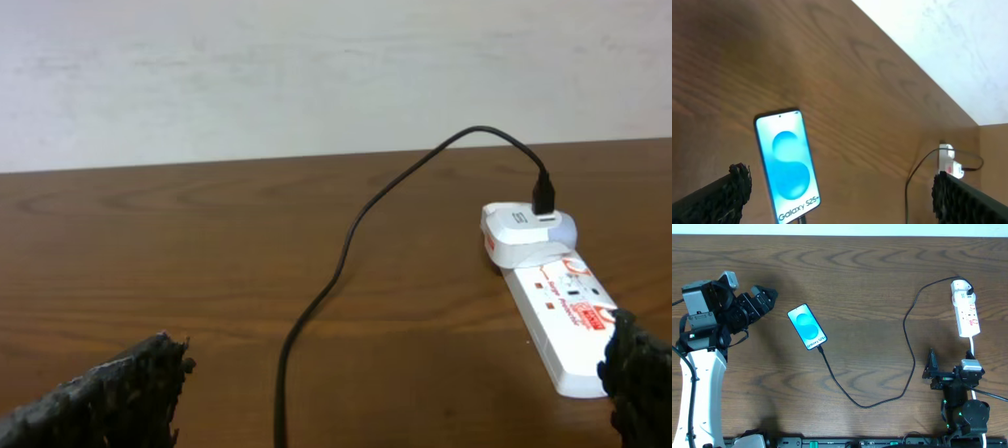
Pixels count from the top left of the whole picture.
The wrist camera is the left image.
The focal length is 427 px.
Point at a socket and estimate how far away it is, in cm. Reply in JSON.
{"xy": [564, 304], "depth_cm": 30.5}
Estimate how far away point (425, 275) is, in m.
0.377
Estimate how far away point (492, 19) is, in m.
0.540
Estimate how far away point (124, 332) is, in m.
0.339
